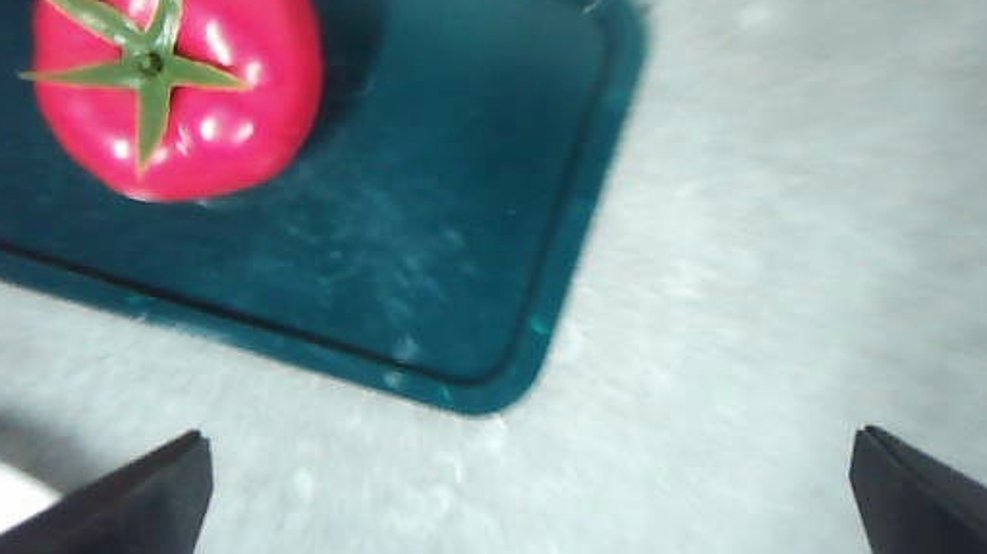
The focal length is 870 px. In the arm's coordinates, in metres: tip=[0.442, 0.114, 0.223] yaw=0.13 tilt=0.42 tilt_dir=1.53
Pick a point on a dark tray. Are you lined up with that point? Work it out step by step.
Dark tray: at (402, 265)
Where the gripper would land: (488, 353)
Error right in the image: about -0.031 m
Error up in the image: about 0.030 m
Image right, in the arm's axes = (cos(yaw), sin(yaw)) = (cos(0.13), sin(0.13)) = (0.992, 0.130)
Image up, in the arm's axes = (-sin(yaw), cos(yaw)) = (-0.130, 0.992)
Move = error right * image right + error up * image up = -0.031 * (0.992, 0.130) + 0.030 * (-0.130, 0.992) = (-0.035, 0.026) m
Target = tip + move = (0.442, 0.114) + (-0.035, 0.026) = (0.407, 0.140) m
Length of the move = sqrt((-0.035)^2 + 0.026^2) = 0.044 m
Lined up (within 0.02 m)? 0.044 >= 0.02, so no
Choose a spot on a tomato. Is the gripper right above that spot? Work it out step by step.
Tomato: at (178, 47)
Where the gripper would land: (488, 353)
Error right in the image: about -0.086 m
Error up in the image: about 0.087 m
Image right, in the arm's axes = (cos(yaw), sin(yaw)) = (cos(0.13), sin(0.13)) = (0.992, 0.130)
Image up, in the arm's axes = (-sin(yaw), cos(yaw)) = (-0.130, 0.992)
Move = error right * image right + error up * image up = -0.086 * (0.992, 0.130) + 0.087 * (-0.130, 0.992) = (-0.097, 0.075) m
Target = tip + move = (0.442, 0.114) + (-0.097, 0.075) = (0.345, 0.189) m
Length of the move = sqrt((-0.097)^2 + 0.075^2) = 0.123 m
Lined up (within 0.02 m)? 0.123 >= 0.02, so no
